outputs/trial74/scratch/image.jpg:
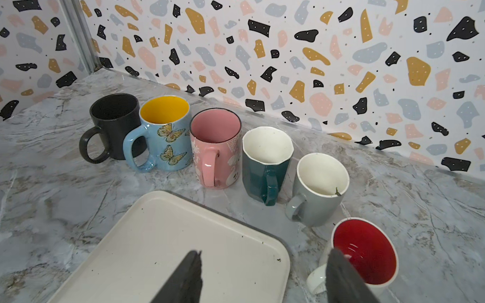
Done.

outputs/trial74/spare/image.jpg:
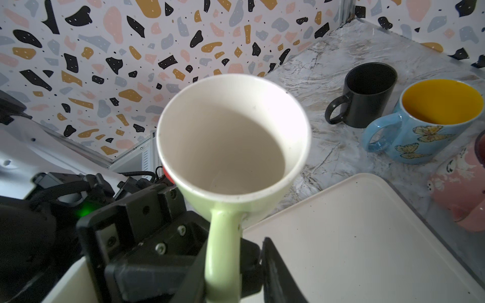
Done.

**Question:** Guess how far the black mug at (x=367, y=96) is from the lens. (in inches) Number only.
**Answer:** 12.1

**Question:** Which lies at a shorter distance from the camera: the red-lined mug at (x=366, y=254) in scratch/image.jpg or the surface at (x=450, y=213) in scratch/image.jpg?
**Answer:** red-lined mug at (x=366, y=254) in scratch/image.jpg

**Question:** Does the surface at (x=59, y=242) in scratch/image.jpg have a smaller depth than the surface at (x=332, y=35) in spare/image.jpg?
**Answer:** yes

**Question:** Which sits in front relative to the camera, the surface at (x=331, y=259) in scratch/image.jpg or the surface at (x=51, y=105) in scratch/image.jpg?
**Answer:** surface at (x=331, y=259) in scratch/image.jpg

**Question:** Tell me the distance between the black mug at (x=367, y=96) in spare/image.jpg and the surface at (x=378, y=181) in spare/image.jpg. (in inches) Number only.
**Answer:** 5.8

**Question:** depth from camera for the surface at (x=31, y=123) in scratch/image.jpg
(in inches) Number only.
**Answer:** 22.5

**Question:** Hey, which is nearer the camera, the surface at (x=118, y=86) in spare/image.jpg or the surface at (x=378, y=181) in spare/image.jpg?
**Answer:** surface at (x=378, y=181) in spare/image.jpg

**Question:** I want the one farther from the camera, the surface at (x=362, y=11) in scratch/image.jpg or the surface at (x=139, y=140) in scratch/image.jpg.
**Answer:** surface at (x=139, y=140) in scratch/image.jpg

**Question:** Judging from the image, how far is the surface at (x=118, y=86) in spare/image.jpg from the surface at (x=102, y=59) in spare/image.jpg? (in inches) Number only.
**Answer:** 3.0

